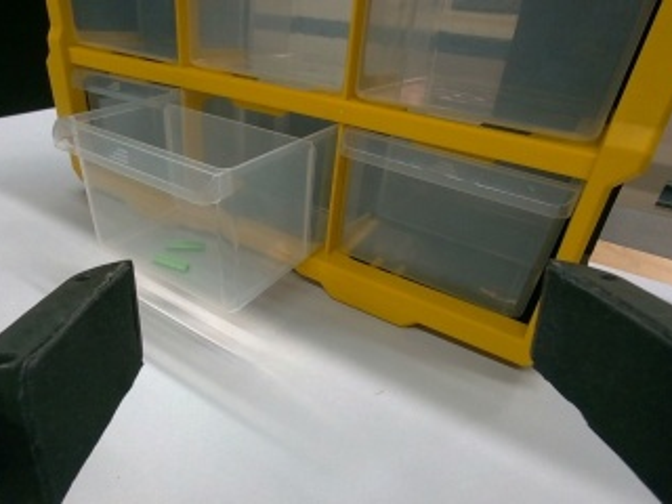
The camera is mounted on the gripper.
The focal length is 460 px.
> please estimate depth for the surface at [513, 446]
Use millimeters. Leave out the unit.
209
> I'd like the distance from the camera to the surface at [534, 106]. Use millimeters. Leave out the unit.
206
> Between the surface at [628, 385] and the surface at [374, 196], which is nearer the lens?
surface at [628, 385]
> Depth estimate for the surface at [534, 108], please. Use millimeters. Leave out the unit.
206
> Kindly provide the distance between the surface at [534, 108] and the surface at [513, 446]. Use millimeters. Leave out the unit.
149
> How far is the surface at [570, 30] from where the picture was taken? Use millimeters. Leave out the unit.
190
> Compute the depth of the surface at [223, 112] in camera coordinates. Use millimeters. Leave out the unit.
292
